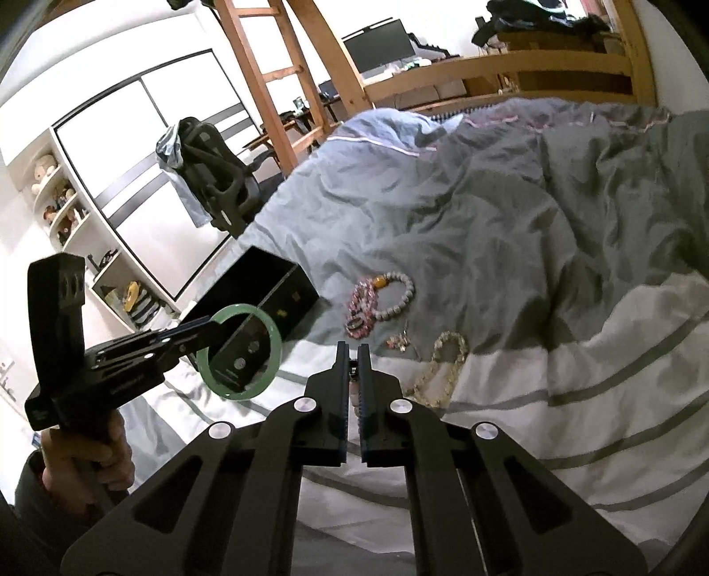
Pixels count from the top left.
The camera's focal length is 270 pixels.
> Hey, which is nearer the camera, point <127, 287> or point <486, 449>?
point <486, 449>
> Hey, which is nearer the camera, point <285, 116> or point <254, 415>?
point <254, 415>
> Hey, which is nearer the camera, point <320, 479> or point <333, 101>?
point <320, 479>
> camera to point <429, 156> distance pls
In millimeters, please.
461
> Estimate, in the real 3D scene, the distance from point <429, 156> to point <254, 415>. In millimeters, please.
503
